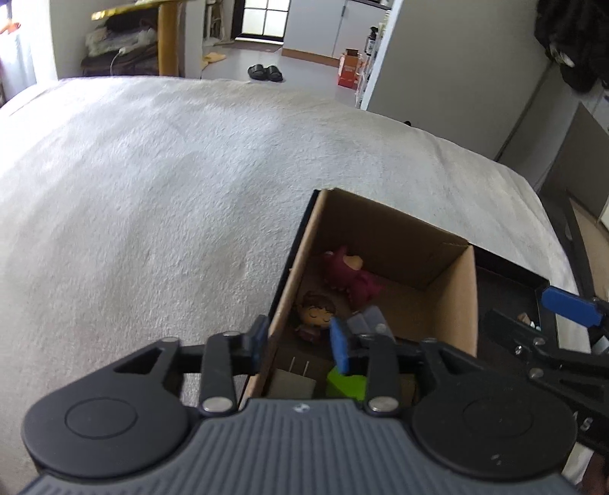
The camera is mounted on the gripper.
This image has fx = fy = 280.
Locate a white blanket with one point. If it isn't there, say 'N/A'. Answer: <152, 190>
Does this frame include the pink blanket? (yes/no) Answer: no
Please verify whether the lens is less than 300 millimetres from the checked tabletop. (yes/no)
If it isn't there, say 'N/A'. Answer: N/A
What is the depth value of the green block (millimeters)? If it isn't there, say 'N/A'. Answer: 184
